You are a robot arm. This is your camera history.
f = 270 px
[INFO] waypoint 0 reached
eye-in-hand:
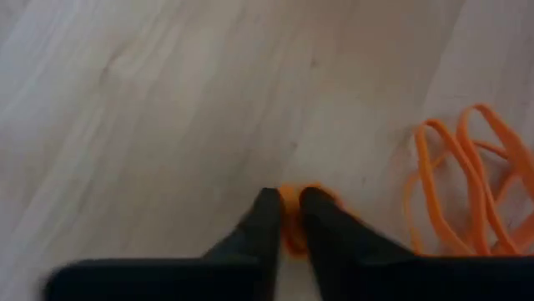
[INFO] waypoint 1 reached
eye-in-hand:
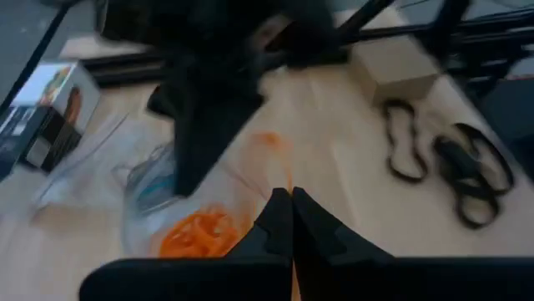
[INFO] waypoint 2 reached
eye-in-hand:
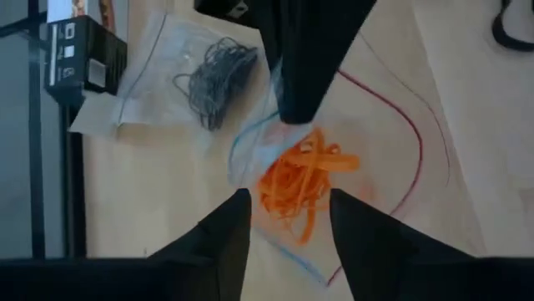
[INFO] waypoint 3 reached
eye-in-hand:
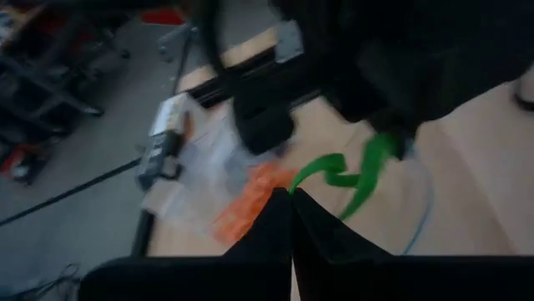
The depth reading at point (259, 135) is one hundred thirty-seven millimetres.
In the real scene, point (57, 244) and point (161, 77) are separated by one thousand seven hundred five millimetres, point to point.
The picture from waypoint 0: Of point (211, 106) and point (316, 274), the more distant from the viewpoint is point (211, 106).
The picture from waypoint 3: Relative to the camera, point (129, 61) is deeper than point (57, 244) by one thousand four hundred forty-four millimetres.
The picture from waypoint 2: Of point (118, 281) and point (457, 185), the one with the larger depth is point (457, 185).
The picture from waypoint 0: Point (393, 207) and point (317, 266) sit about forty-three millimetres from each other.
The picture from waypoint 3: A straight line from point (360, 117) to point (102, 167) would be two thousand six hundred seventy-one millimetres long.
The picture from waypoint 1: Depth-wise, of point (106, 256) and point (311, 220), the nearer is point (311, 220).
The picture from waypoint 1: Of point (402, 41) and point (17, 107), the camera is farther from point (402, 41).
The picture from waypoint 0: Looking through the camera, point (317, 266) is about eighty-four millimetres away.
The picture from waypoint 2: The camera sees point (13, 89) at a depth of four hundred sixty-six millimetres.
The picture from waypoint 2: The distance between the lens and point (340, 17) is one hundred fifteen millimetres.
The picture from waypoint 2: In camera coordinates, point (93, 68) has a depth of three hundred thirty-one millimetres.
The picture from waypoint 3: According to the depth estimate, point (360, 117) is one hundred forty-eight millimetres from the camera.
